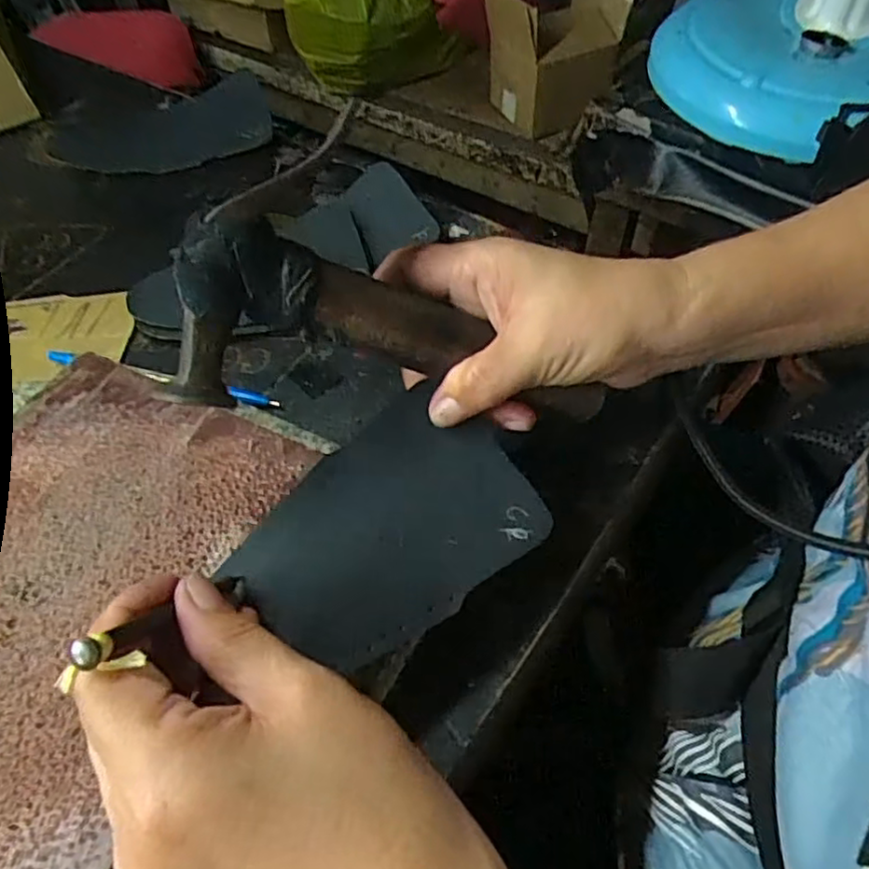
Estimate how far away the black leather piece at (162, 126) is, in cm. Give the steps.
Edge pixels: (48, 154), (266, 99)
True size ~ 18.0 cm
Apparent size = sqrt((266 - 48)**2 + (154 - 99)**2) = 225 px
Focal length ~ 670 px
Distance = focal length * true size / apparent size = 670 * 18.0 / 225 = 53.6 cm
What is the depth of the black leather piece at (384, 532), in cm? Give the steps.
Edge pixels: (267, 629), (497, 442)
True size ~ 11.8 cm
Apparent size = sqrt((497 - 267)**2 + (629 - 442)**2) = 296 px
Distance = focal length * true size / apparent size = 670 * 11.8 / 296 = 26.7 cm
